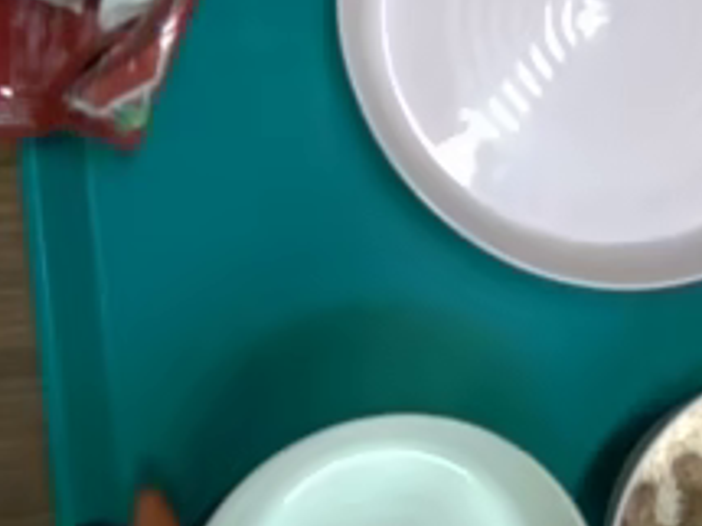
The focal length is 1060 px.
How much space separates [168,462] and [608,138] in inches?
6.88

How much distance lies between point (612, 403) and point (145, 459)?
5.86 inches

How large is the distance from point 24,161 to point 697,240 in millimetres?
213

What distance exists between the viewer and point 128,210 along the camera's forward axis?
0.35m

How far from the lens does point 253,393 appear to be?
35.0cm

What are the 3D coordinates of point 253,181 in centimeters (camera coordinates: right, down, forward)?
(-2.9, -2.6, 35.1)

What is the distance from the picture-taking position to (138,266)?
13.80 inches

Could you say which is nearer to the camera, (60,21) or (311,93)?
(60,21)

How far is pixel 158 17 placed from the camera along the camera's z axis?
332mm

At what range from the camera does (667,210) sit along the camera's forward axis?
0.35 meters

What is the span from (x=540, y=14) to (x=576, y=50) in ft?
0.06

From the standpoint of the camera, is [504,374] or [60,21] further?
[504,374]

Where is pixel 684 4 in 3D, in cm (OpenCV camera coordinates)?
(11.5, -9.0, 35.2)

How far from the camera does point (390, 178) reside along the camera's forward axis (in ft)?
1.16

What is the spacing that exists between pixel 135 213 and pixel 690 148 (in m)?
0.18

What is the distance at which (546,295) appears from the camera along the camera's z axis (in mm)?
352

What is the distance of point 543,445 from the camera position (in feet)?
1.15

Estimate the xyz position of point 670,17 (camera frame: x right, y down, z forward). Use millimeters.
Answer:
(110, -85, 352)

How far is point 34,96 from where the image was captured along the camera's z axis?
0.32 metres

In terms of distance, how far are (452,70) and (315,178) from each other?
0.187 ft

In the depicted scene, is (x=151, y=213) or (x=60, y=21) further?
(x=151, y=213)
